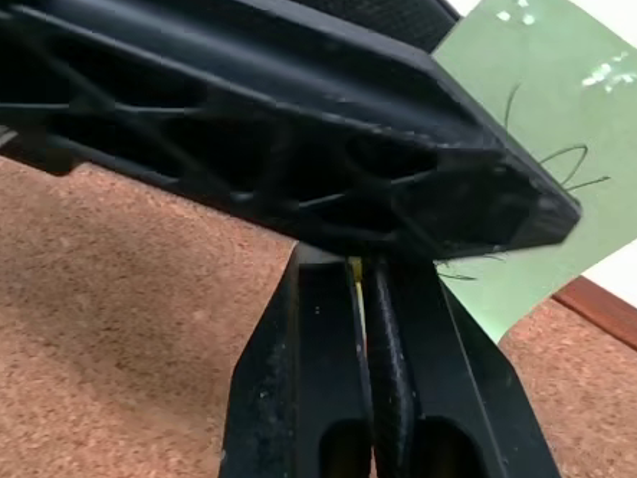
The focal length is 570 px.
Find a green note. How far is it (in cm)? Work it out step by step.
Position in the image: (633, 143)
Edges: (471, 14), (625, 243)
Size in pixels = √((625 - 471)² + (243 - 14)²) = 276 px
Physical size ≈ 4.3 cm
Distance = focal length × physical size / size in pixels = 570 × 4.3 / 276 = 8.9 cm
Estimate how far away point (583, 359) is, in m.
0.189
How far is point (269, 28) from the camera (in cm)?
7.0
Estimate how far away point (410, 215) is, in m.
0.078
